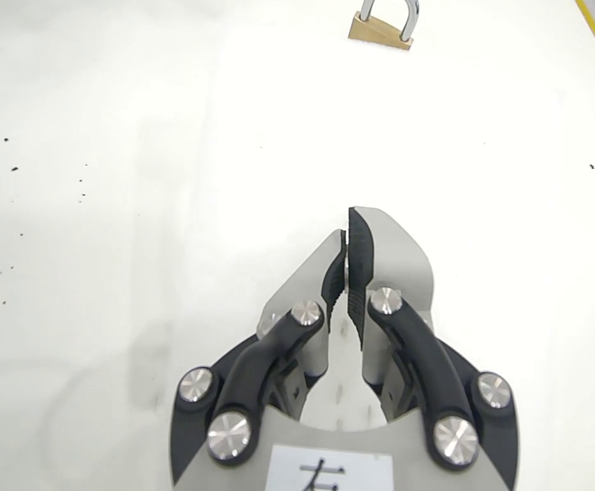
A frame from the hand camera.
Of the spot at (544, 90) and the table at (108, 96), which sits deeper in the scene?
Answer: spot at (544, 90)
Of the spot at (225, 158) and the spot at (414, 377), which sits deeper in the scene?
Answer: spot at (225, 158)
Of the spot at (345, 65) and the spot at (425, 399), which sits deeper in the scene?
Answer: spot at (345, 65)
